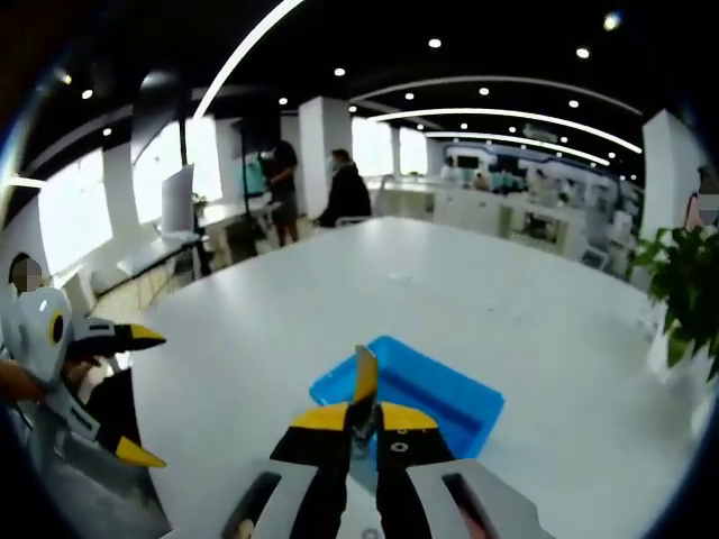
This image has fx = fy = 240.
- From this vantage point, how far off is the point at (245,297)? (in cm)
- Roughly 51 centimetres
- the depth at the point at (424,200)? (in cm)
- Roughly 365 centimetres
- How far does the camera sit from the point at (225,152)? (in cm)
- Roughly 321 centimetres
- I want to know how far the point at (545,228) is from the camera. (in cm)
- Roughly 339 centimetres
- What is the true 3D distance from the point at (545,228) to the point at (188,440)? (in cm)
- Roughly 501 centimetres
